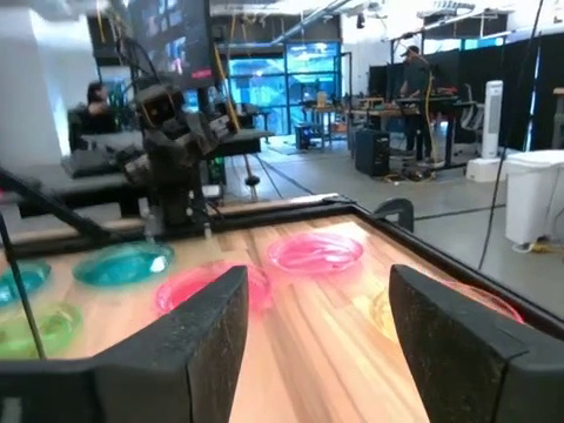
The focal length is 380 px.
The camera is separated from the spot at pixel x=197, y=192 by 75 cm.
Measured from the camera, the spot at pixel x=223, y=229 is 77 cm away.
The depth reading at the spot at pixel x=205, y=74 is 111 cm.
